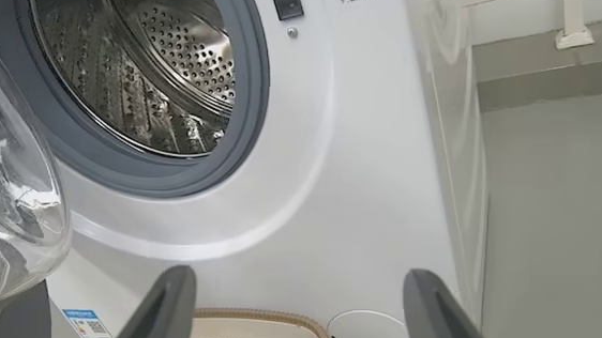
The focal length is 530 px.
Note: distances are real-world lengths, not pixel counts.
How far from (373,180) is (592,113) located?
29.04 inches

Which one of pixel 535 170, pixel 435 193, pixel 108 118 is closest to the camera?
pixel 435 193

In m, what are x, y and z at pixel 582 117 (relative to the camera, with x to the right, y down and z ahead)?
(0.528, -0.097, 1.023)

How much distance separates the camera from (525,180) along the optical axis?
89.7 centimetres

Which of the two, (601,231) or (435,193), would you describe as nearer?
(435,193)

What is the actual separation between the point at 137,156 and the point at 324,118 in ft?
0.799

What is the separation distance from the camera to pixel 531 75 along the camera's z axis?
1.087 m

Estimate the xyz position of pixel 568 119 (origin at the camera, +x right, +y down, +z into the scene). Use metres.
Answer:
(0.505, -0.093, 1.030)

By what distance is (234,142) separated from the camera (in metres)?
0.514

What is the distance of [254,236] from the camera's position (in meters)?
0.563

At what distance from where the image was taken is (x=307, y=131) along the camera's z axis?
48.2 cm

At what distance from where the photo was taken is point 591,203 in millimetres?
794

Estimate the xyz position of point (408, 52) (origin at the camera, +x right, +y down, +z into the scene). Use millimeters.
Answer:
(80, -86, 405)

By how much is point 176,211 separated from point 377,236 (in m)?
0.232

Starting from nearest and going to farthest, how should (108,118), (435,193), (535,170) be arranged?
(435,193), (108,118), (535,170)

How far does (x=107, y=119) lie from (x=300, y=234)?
26.8 centimetres

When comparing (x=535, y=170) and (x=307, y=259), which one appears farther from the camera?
(x=535, y=170)

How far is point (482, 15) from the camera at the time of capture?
3.910 ft

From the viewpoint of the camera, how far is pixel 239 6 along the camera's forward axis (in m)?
0.437

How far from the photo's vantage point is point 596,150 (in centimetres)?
91.3

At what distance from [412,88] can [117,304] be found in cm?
49.1
